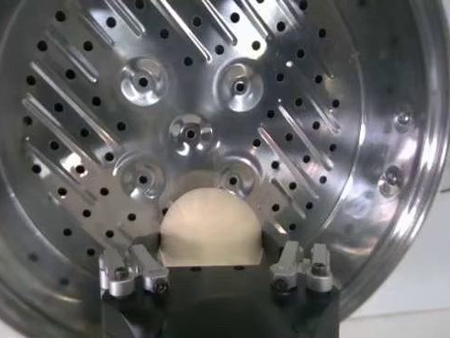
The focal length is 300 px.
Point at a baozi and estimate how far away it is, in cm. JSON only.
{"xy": [209, 230], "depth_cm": 22.8}
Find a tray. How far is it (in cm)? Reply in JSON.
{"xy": [184, 93], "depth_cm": 22.4}
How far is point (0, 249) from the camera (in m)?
0.18
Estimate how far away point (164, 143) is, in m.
0.23
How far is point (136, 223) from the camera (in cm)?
24.7
